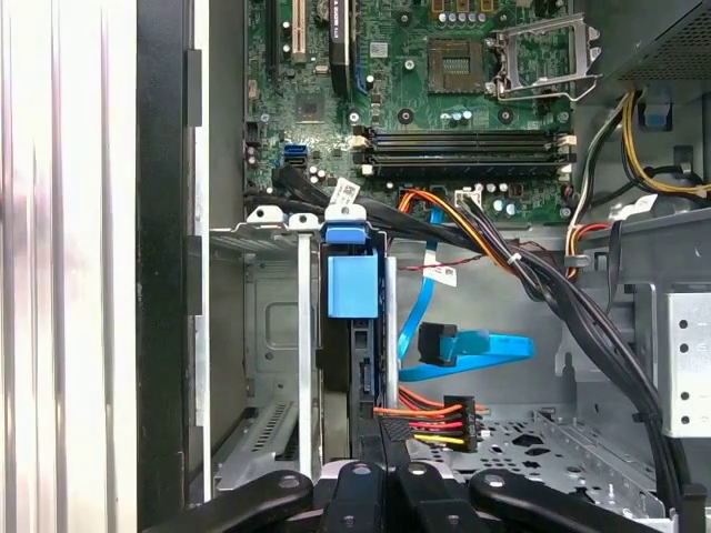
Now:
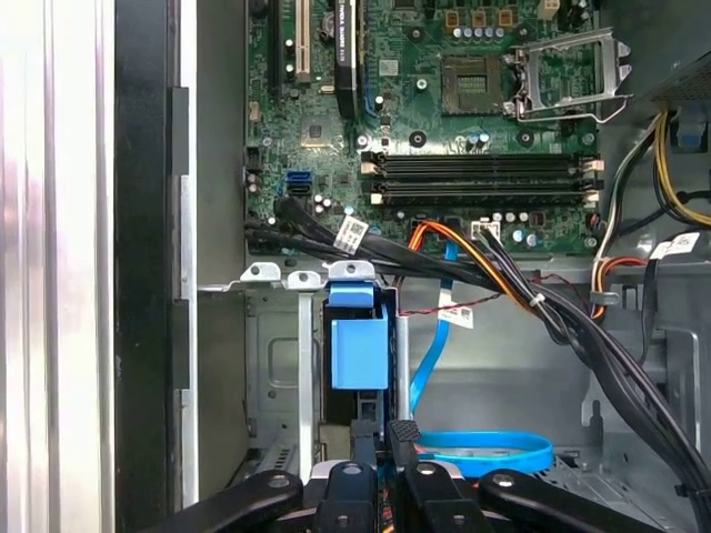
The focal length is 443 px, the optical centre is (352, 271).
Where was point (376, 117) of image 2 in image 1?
[366, 95]
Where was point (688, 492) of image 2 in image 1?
[643, 418]
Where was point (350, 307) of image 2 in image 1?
[345, 243]
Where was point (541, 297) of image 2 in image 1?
[518, 255]
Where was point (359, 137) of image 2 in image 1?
[351, 113]
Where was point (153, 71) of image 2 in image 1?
[171, 33]
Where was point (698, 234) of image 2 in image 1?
[656, 195]
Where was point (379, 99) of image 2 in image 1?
[370, 78]
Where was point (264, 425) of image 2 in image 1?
[262, 386]
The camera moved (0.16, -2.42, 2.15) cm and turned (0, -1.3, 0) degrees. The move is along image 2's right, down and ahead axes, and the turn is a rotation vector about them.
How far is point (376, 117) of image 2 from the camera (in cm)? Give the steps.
Same point in image 1: (366, 95)
Lens distortion: small
Corrected for the turn = (366, 95) rotated by (0, 1.3, 0) degrees = (376, 95)
Shift in y = 95 − 117 = -22 px
Pixels from centre = 95 − 271 = -176 px
Depth = (focal length × move down − pixels from centre × move ahead) / shift = (443 × (-2.42) − (-176) × 2.15) / (-22) = (-1072.06 − (-378.4)) / (-22) = -693.66 / (-22) = 31.5 cm
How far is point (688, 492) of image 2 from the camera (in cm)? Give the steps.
Same point in image 1: (643, 418)
Lens distortion: small
Corrected for the turn = (643, 418) rotated by (0, 1.3, 0) degrees = (658, 420)
Shift in y = 420 − 492 = -72 px
Pixels from centre = 420 − 271 = 149 px
Depth = (focal length × move down − pixels from centre × move ahead) / shift = (443 × (-2.42) − 149 × 2.15) / (-72) = (-1072.06 − 320.35) / (-72) = -1392.41 / (-72) = 19.3 cm
